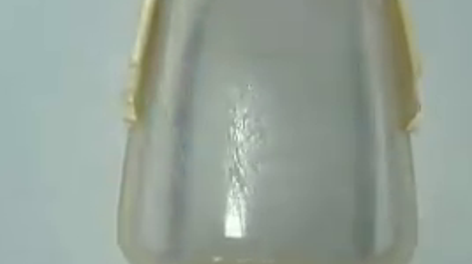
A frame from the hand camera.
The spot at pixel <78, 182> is 0.0 centimetres above the table.
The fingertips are 6.7 centimetres off the table.
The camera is 20.1 centimetres above the table.
